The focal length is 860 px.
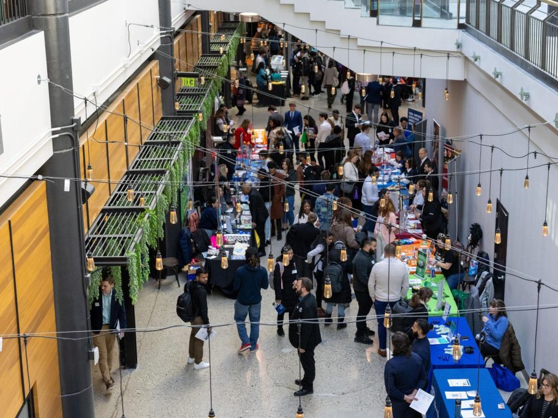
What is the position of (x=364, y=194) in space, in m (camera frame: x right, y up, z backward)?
(1.58, 0.26, -15.78)

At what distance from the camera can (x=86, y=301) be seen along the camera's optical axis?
9.09 m

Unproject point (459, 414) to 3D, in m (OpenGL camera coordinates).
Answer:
(1.86, -2.12, -8.81)

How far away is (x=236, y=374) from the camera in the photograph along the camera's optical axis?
1137cm

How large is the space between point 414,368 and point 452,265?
3.96 meters

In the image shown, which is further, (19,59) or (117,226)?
(117,226)

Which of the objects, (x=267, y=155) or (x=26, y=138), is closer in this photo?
(x=26, y=138)

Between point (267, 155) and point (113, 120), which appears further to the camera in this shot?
point (267, 155)

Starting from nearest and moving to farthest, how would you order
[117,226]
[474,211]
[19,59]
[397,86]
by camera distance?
[19,59], [117,226], [474,211], [397,86]

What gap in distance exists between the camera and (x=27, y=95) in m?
7.62

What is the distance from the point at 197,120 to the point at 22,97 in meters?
7.30

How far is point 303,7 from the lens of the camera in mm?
16197

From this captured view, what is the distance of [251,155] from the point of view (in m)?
18.6

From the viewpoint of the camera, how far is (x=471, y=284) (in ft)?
42.7

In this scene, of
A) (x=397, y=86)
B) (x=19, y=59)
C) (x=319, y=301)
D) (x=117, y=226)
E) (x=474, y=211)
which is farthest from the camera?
(x=397, y=86)

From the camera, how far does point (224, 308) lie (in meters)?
13.4

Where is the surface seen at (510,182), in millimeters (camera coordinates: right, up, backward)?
(3474, 395, -12770)

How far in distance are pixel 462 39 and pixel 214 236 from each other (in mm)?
5610

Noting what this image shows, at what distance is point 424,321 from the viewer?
9.89m

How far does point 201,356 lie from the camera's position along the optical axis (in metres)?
11.4

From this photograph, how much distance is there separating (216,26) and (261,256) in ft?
34.1

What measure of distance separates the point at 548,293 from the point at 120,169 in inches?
229

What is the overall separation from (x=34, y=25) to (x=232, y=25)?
16.7 metres
